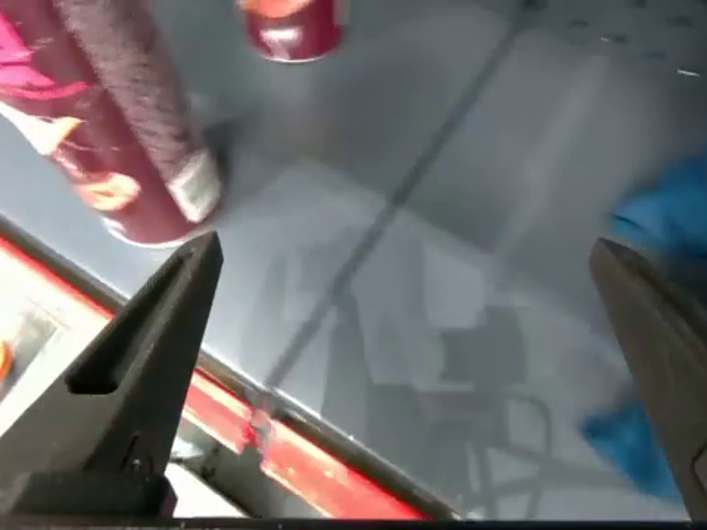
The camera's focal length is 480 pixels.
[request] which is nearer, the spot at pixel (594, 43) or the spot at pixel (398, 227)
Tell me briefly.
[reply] The spot at pixel (398, 227), it seems.
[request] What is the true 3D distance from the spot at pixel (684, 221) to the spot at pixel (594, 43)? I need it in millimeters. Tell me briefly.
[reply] Best guess: 153 millimetres.
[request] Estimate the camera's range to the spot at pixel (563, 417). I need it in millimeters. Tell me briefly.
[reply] The spot at pixel (563, 417) sits about 226 millimetres away.
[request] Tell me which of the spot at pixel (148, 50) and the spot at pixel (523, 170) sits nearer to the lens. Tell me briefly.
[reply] It's the spot at pixel (148, 50).
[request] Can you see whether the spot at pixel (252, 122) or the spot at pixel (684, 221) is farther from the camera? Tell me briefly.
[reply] My answer is the spot at pixel (252, 122).
